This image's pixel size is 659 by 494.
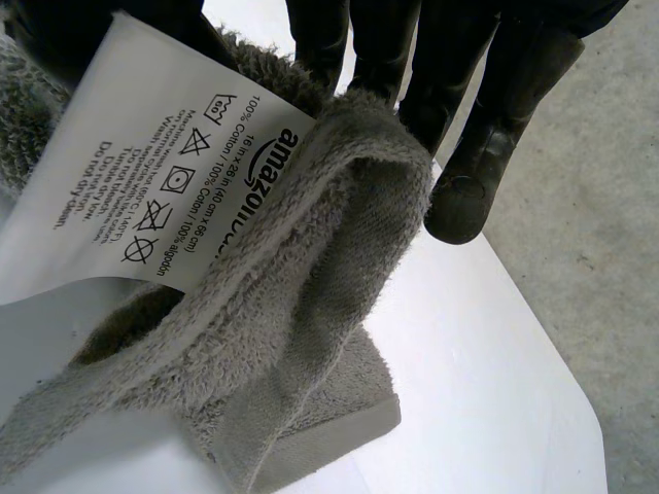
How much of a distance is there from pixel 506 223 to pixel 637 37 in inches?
11.89

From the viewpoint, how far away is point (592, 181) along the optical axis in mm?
596

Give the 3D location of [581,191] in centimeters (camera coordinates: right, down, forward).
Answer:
(38.5, -7.8, 60.7)

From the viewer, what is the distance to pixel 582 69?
58.0 cm

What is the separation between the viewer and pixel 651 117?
55.0 centimetres

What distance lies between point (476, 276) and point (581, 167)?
0.779 ft

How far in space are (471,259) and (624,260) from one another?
231mm

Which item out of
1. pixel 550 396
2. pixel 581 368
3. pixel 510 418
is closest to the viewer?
pixel 510 418

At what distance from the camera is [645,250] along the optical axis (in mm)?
578

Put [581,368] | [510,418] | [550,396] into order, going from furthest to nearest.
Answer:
[581,368], [550,396], [510,418]

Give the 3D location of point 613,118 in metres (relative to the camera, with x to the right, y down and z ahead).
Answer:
(0.409, -0.178, 0.571)

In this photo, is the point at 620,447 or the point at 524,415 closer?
the point at 524,415

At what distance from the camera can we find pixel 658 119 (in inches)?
21.49

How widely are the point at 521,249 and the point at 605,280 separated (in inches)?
4.94

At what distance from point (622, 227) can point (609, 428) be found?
1.064ft

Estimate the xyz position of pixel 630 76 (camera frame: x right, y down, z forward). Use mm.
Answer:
(420, -230, 553)

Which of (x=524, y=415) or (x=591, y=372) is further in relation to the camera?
(x=591, y=372)

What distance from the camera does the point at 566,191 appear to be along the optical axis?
61.6 centimetres

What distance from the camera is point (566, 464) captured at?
446mm

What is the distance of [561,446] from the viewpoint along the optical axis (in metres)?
0.462

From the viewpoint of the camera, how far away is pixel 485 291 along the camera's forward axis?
560mm

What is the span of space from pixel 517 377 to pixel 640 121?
0.397 m

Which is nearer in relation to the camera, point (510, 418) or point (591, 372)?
point (510, 418)
